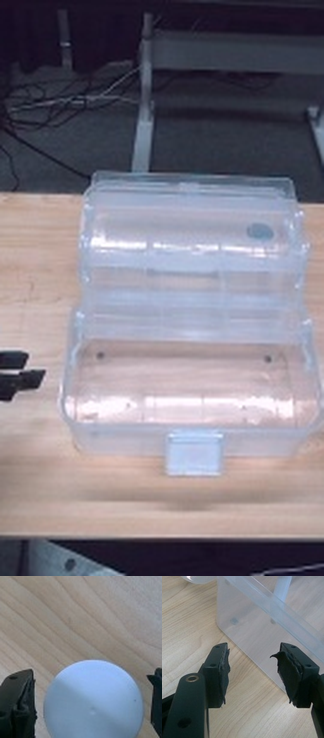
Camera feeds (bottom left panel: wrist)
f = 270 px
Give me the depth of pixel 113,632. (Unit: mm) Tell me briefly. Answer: The z-distance from the camera to pixel 113,632 is 162 mm.
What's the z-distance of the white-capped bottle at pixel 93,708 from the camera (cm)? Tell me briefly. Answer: The z-distance from the camera to the white-capped bottle at pixel 93,708 is 8.7 cm.
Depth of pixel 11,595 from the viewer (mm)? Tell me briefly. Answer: The depth of pixel 11,595 is 164 mm.
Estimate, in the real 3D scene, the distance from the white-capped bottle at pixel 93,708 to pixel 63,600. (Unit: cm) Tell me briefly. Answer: Straight-line distance, the white-capped bottle at pixel 93,708 to pixel 63,600: 9.3 cm.
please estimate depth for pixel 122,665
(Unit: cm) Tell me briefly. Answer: From where the picture was taken, pixel 122,665 is about 16.0 cm away.
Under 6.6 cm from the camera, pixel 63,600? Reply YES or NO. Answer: NO
